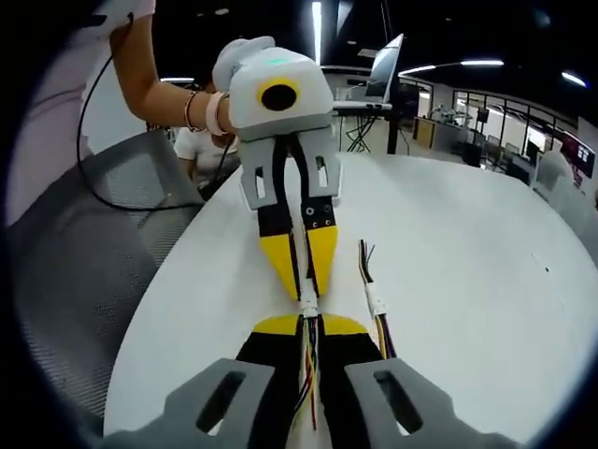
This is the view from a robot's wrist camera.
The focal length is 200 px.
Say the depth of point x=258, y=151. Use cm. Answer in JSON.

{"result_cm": 15.4}

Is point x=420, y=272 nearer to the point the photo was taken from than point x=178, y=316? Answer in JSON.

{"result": false}

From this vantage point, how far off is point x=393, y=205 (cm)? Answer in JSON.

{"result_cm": 29.6}

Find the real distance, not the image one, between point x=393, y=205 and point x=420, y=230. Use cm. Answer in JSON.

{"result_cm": 7.0}

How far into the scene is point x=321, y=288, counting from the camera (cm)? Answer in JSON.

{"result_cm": 13.7}

